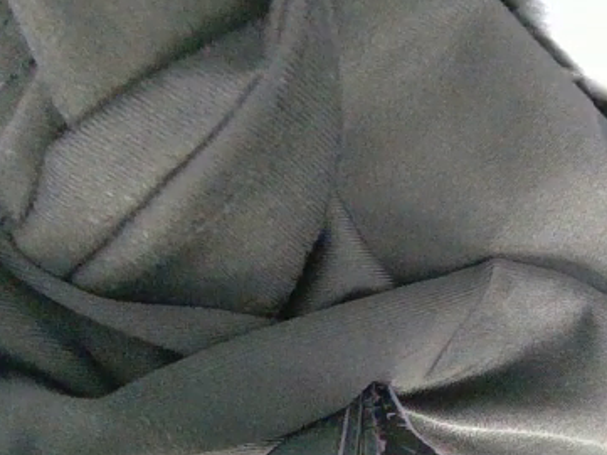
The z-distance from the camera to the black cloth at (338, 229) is 12.8 cm.
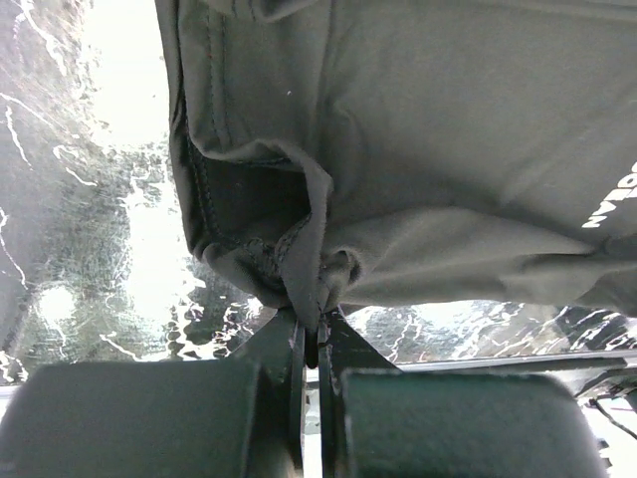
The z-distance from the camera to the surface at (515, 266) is 28.5 cm.
